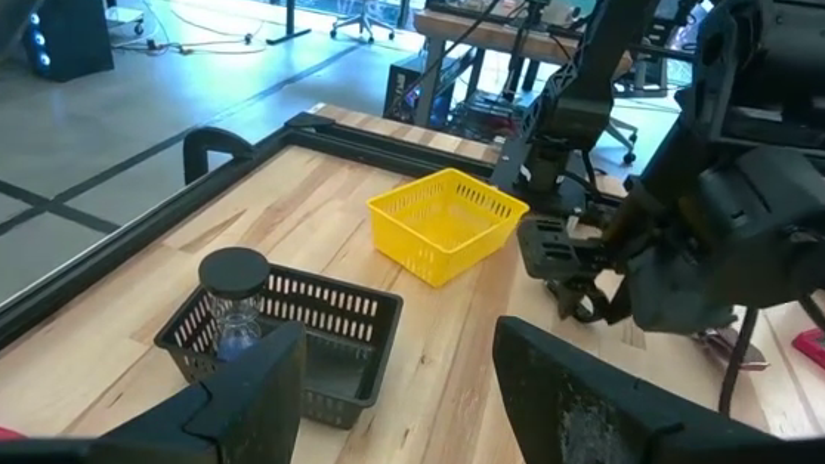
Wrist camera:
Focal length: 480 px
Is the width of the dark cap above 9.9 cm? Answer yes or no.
No.
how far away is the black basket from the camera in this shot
40 cm.
